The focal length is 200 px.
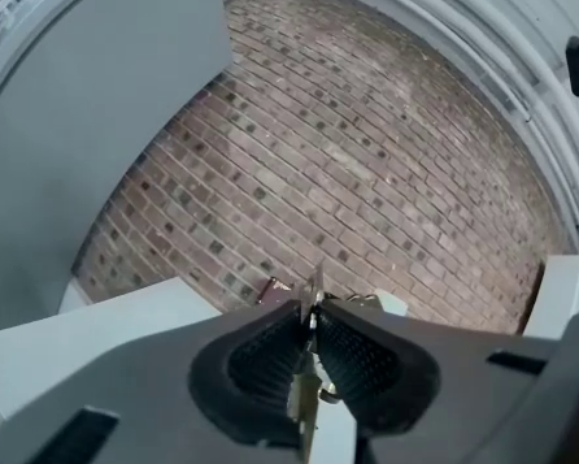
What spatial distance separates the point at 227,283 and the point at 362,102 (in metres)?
0.890

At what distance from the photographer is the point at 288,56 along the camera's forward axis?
66.4cm

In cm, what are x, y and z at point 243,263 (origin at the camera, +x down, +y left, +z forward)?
(10.7, 15.5, 66.1)

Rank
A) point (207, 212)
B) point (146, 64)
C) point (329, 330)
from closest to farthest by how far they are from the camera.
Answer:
point (329, 330)
point (146, 64)
point (207, 212)

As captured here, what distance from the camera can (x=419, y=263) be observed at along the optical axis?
689mm

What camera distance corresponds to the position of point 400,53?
0.686 metres

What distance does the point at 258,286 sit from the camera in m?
0.663

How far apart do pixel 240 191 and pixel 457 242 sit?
36.60 inches

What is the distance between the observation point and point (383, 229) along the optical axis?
682mm

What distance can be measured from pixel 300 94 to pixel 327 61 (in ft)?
0.811

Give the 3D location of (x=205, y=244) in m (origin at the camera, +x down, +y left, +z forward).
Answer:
(0.049, 0.286, 0.655)

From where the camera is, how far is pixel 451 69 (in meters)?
0.701

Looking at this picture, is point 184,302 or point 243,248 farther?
point 243,248

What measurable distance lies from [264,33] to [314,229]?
974 millimetres

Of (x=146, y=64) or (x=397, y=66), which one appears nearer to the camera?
(x=146, y=64)

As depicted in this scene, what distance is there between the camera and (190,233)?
25.68 inches

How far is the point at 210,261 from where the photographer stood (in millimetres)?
656

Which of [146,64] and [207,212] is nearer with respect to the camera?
[146,64]

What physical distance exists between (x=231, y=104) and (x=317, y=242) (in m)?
0.626

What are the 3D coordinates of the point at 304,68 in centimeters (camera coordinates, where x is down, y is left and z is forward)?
(-70.6, -5.5, 66.7)

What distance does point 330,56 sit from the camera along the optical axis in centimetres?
67.1

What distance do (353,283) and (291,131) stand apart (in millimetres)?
605

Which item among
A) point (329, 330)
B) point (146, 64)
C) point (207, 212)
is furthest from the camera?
point (207, 212)
